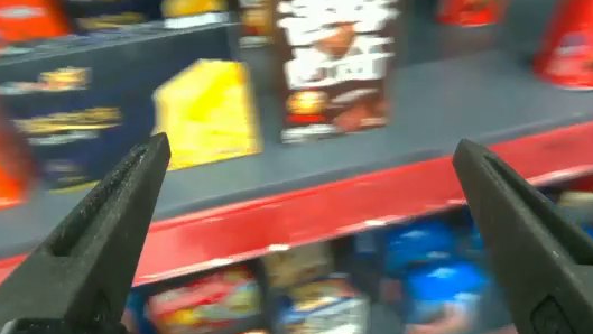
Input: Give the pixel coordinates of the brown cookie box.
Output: x=333, y=48
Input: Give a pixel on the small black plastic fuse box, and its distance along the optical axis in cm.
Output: I can't see the small black plastic fuse box here.
